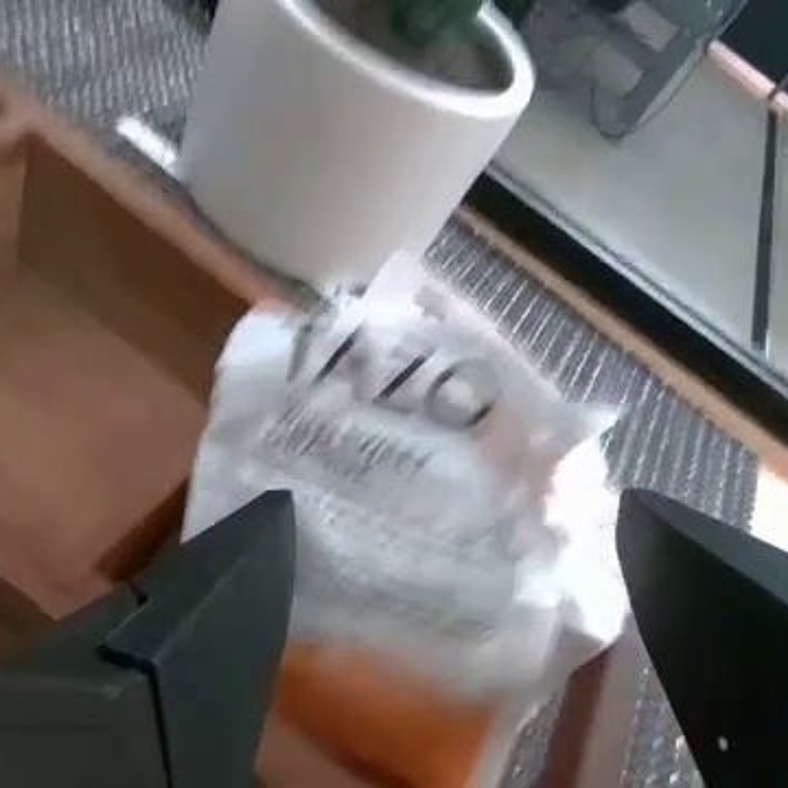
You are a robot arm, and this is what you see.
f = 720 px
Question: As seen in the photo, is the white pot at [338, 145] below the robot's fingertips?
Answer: No.

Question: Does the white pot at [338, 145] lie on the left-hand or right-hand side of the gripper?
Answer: Looks like left.

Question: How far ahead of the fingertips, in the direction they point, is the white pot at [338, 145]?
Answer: 0.112m forward.

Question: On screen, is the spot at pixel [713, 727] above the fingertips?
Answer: No.

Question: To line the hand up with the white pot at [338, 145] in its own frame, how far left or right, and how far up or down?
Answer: Shift 0.028m left and 0.051m up.

